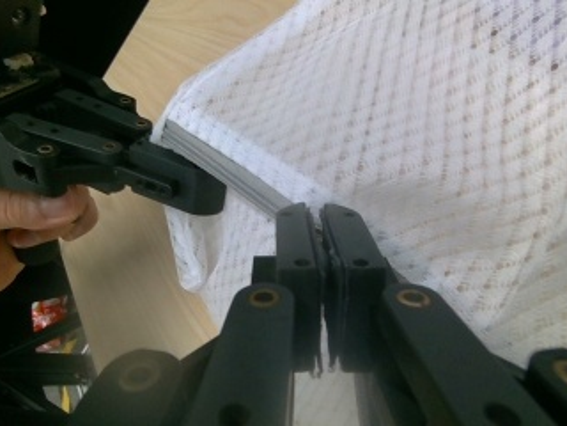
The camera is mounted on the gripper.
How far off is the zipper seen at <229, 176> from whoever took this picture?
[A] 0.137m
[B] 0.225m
A
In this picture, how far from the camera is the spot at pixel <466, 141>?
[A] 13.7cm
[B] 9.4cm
A
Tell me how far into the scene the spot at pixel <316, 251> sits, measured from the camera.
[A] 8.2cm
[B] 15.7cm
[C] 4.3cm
A
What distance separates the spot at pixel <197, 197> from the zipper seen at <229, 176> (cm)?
2.2cm
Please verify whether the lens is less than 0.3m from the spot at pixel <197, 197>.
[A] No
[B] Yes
B
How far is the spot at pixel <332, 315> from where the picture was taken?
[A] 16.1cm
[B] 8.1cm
B
